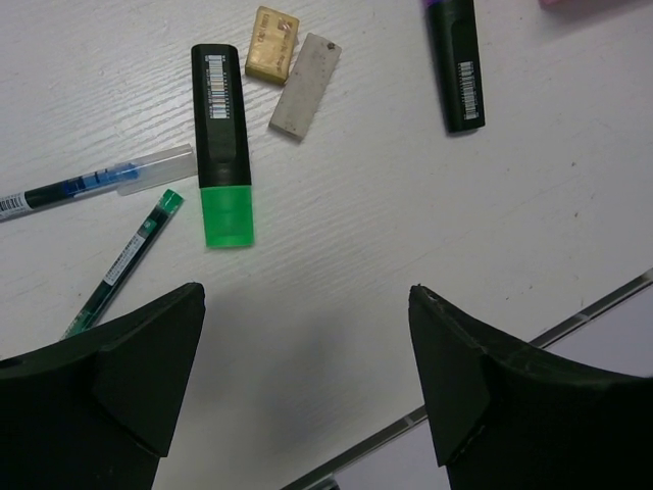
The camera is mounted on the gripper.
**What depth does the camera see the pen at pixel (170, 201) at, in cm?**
I'd estimate 21.2 cm.

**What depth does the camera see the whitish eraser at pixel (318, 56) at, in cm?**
I'd estimate 21.4 cm.

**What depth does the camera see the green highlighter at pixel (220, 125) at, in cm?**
I'd estimate 20.4 cm.

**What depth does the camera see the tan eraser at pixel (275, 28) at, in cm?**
I'd estimate 20.6 cm.

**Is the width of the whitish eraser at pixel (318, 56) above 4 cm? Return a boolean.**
false

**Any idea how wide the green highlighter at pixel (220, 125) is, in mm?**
About 26 mm, judging by the image.

